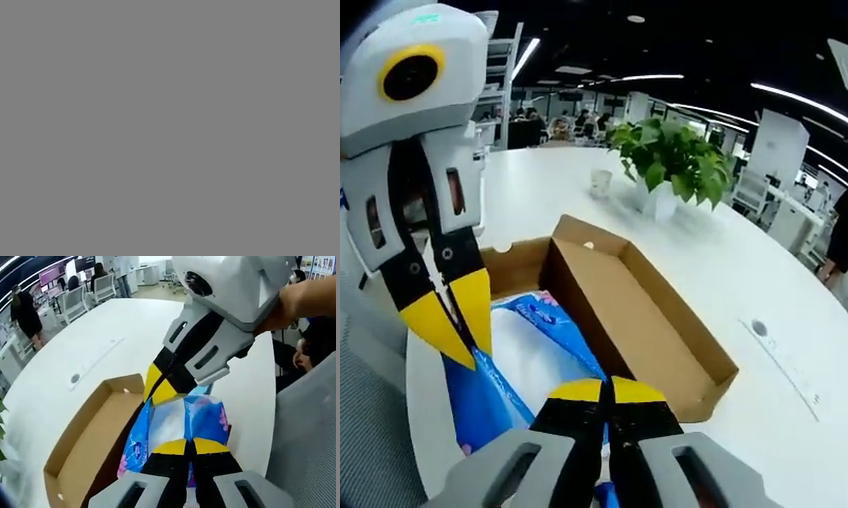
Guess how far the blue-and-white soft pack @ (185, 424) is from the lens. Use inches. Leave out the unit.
5.2
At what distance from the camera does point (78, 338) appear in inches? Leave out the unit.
23.9
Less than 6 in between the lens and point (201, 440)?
Yes
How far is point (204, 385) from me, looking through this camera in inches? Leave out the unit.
4.9
